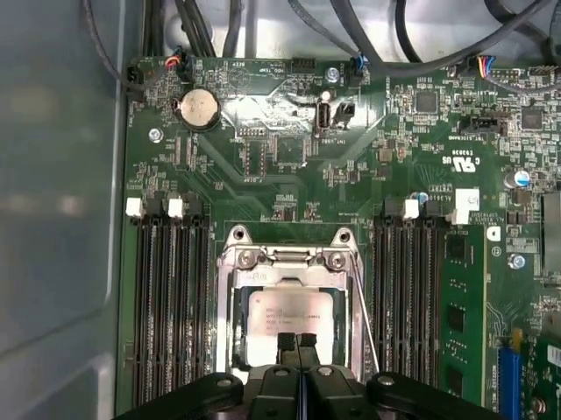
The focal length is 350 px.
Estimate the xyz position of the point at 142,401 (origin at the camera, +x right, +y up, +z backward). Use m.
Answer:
(-0.070, -0.097, -0.178)

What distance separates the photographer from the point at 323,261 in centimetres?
17.8

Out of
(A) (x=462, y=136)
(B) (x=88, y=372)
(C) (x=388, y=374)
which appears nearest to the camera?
(C) (x=388, y=374)

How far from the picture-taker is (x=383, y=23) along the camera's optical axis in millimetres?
203

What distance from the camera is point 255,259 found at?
0.585 feet

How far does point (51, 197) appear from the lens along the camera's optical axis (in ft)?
0.427

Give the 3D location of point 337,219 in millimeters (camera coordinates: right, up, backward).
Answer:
(31, -3, -185)

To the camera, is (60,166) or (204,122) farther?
(204,122)

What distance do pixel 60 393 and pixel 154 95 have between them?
0.147m

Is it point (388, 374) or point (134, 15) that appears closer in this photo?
point (388, 374)

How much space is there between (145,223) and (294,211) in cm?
7.7

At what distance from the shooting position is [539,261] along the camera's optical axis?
184mm

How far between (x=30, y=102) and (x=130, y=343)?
12.4 centimetres

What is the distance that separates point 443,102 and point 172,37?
16.0cm

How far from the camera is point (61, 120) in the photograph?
13.5 centimetres

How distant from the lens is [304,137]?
18.7cm

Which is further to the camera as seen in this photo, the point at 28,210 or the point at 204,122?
the point at 204,122

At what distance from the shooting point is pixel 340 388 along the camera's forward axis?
0.101 metres

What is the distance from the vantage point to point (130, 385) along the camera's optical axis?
0.588 feet

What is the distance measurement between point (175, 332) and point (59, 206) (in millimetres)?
85

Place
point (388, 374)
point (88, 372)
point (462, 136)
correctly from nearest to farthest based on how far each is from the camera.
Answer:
point (388, 374) < point (88, 372) < point (462, 136)

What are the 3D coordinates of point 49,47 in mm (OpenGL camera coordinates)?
(-83, 61, -125)

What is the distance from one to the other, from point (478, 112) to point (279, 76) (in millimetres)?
110
